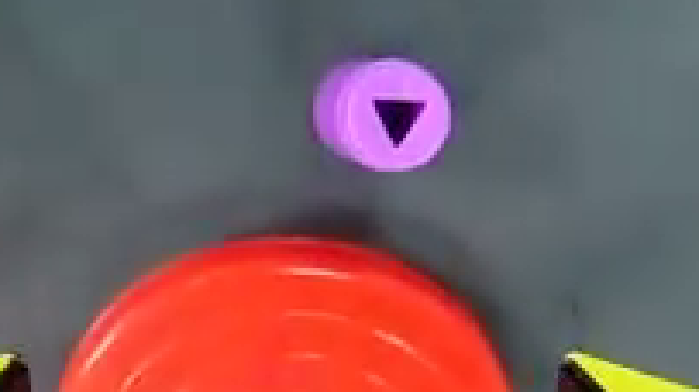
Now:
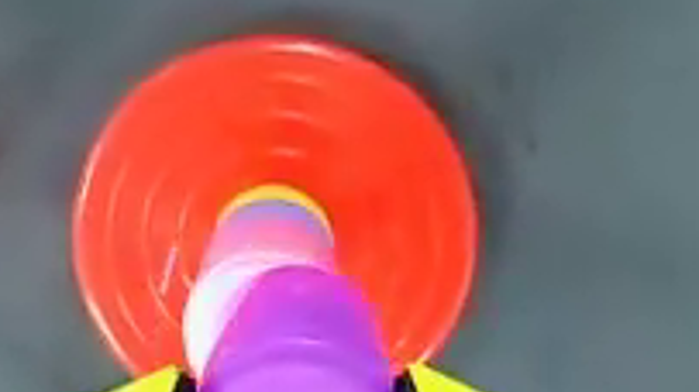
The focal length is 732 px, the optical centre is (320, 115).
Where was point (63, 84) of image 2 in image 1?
[41, 260]
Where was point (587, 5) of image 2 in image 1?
[675, 227]
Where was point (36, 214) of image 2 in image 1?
out of view
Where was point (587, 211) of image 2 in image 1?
out of view
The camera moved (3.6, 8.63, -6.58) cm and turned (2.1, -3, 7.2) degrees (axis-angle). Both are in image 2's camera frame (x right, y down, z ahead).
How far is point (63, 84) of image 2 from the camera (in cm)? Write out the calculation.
Match in image 1: (41, 260)
Lens distortion: too large to triangulate
Depth by eye ≈ 31.2 cm
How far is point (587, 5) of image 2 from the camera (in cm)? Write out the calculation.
Match in image 1: (675, 227)
Lens distortion: too large to triangulate
Depth by eye ≈ 31.9 cm
